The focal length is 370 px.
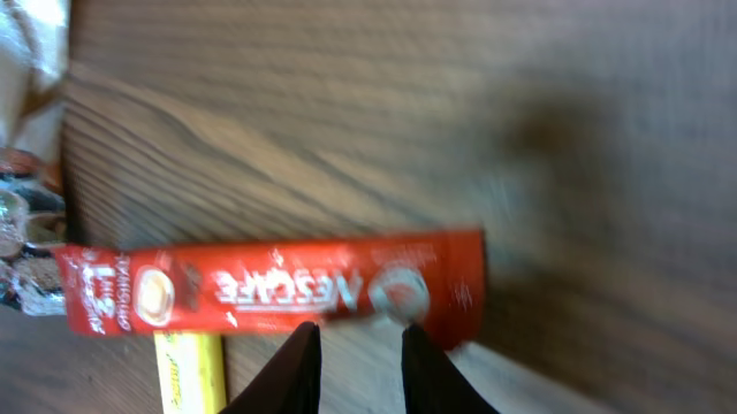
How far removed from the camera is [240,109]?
0.127 meters

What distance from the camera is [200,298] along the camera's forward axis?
115mm

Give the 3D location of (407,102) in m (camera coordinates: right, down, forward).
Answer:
(0.011, -0.028, 0.102)

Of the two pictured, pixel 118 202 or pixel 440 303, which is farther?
pixel 118 202

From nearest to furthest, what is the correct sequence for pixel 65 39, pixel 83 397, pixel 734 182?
pixel 734 182
pixel 65 39
pixel 83 397

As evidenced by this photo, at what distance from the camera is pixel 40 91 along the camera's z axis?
0.165 metres

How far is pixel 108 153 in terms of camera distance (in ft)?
0.528

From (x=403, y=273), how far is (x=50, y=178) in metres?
0.168

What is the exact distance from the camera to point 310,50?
11.3cm

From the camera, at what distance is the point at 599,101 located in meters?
0.083

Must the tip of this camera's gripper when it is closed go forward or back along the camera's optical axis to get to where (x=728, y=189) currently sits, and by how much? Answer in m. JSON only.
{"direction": "back", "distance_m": 0.019}

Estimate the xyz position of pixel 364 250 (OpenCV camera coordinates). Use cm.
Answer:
(0.0, 1.2, 10.3)

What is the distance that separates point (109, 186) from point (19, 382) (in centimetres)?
15.8

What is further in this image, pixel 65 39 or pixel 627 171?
pixel 65 39

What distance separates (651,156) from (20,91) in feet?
0.748

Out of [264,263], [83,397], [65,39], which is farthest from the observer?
[83,397]

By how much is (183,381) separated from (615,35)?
0.547 feet

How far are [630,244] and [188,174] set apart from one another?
14.1 cm

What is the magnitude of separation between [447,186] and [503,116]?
22mm

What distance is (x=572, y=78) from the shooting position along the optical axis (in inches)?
3.35

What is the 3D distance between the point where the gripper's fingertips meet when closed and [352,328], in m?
0.023

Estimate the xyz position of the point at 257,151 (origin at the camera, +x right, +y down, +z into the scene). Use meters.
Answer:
(-0.036, -0.018, 0.126)

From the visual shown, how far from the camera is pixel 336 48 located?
0.109 metres

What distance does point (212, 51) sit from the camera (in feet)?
0.426

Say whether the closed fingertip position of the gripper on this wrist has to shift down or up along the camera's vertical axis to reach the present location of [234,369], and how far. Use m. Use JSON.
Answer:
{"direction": "down", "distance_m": 0.028}

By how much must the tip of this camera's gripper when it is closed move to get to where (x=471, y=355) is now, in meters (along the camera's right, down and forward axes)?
(0.029, 0.007, 0.007)

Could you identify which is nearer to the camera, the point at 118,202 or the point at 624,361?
the point at 624,361
